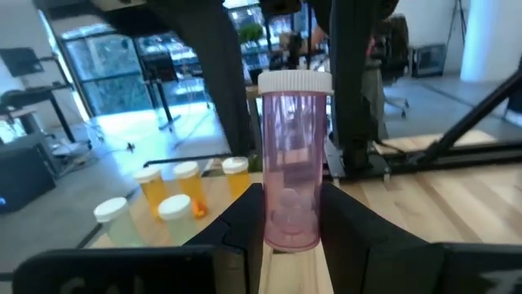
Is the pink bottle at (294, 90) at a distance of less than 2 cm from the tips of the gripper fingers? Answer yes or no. no
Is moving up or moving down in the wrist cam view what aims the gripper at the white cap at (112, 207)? down
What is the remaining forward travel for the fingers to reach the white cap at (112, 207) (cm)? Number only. 10
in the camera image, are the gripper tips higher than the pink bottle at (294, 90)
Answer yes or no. no
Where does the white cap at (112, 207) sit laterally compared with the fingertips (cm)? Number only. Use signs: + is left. 14
